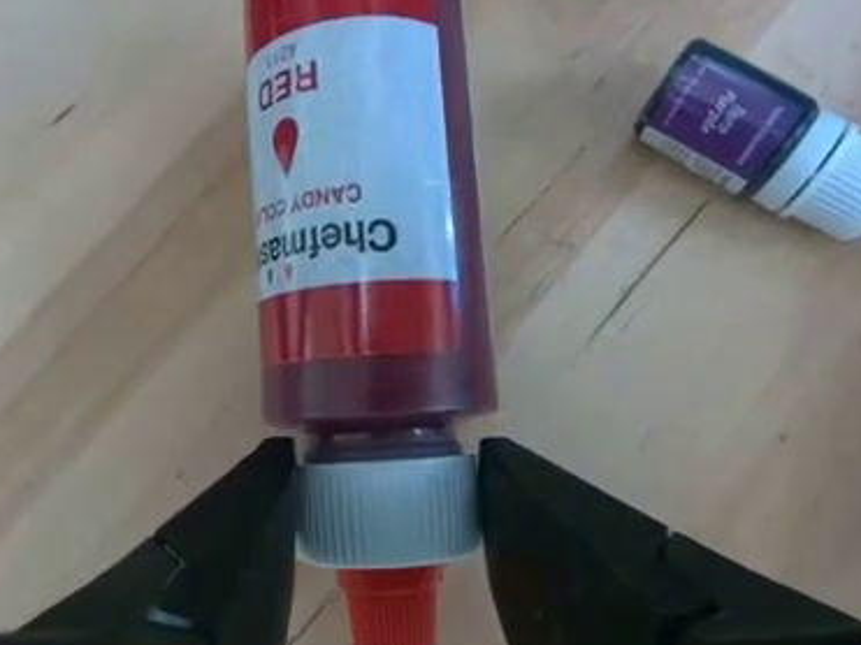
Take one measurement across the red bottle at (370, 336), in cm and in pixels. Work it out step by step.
True size ≈ 3.1 cm
Opposite edges: (260, 342), (487, 330)
Size in the image = sqrt((487 - 260)^2 + (342 - 330)^2) = 227 px
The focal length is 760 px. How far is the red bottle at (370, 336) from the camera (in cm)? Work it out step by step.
Depth = focal length * true size / size in the image = 760 * 3.1 / 227 = 10.4 cm
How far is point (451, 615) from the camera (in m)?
0.119
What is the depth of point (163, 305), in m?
0.139
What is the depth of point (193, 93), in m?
0.152
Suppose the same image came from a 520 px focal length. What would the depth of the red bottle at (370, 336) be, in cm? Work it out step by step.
Depth = focal length * true size / size in the image = 520 * 3.1 / 227 = 7.1 cm
